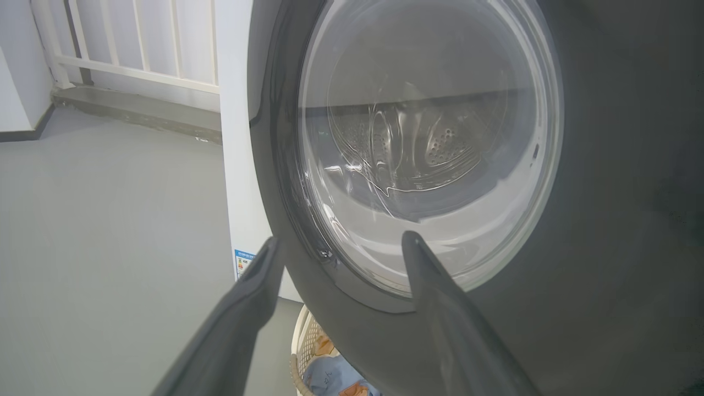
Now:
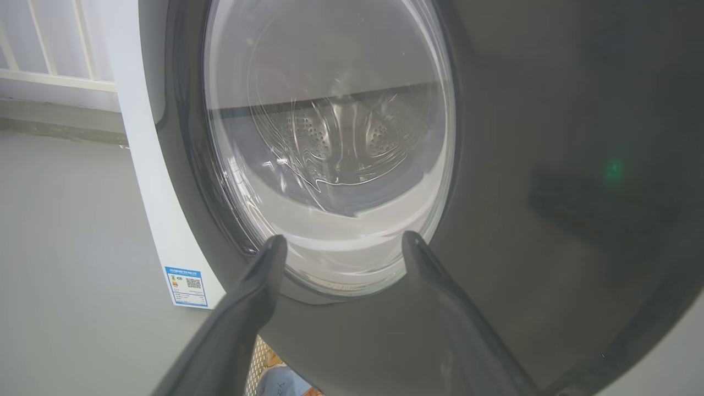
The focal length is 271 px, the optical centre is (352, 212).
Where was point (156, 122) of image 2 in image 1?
[250, 118]
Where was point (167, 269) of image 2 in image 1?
[236, 252]
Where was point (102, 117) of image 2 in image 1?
[183, 111]
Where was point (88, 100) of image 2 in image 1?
[172, 95]
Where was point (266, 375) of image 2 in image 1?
[314, 363]
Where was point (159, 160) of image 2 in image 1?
[246, 153]
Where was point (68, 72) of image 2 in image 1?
[159, 69]
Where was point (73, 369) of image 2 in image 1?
[148, 330]
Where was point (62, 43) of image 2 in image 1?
[156, 43]
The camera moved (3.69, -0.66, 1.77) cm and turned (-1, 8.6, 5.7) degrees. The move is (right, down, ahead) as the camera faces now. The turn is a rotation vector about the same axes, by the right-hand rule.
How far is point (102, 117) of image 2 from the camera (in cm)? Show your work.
Match in image 1: (183, 111)
Lens distortion: too large to triangulate
Estimated depth ≈ 120.2 cm
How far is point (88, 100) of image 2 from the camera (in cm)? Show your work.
Match in image 1: (172, 95)
Lens distortion: too large to triangulate
Estimated depth ≈ 121.8 cm
